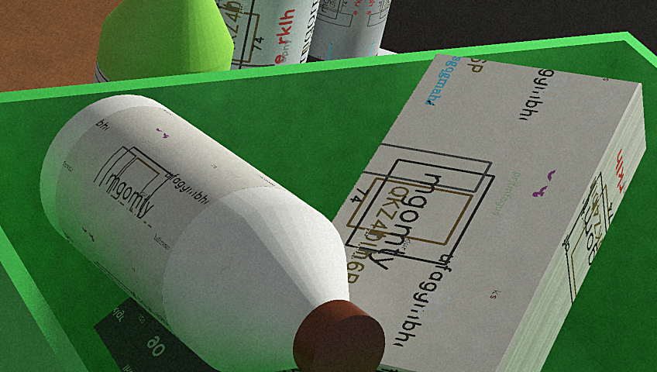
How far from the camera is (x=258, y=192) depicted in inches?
25.80

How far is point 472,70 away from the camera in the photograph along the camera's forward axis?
0.796 m

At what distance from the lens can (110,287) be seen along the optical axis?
83.6cm

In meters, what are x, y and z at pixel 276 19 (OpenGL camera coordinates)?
(-0.029, 0.093, -1.006)

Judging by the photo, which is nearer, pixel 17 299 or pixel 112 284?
pixel 17 299

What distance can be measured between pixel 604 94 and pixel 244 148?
169mm

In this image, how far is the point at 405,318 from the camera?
68.9cm

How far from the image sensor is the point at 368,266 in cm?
71.4

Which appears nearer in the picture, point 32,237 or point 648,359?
point 32,237

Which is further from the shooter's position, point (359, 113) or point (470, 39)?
point (470, 39)

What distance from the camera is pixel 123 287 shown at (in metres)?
0.693

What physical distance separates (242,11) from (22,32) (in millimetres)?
1435

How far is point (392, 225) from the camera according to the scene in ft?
2.393

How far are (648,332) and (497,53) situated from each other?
170 mm

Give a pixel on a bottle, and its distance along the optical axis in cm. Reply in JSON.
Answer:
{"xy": [205, 242], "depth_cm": 63.9}

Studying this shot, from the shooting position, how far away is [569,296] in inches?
28.61

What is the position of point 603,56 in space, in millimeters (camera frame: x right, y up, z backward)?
(140, 66, -911)

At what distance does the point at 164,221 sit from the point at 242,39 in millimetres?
362
